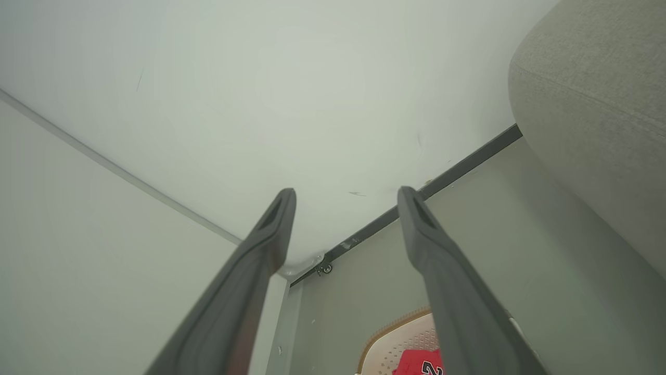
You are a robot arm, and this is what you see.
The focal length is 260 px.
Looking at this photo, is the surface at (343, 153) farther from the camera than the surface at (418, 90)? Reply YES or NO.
YES
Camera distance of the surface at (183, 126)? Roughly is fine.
30 inches
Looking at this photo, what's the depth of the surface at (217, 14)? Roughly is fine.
23 inches
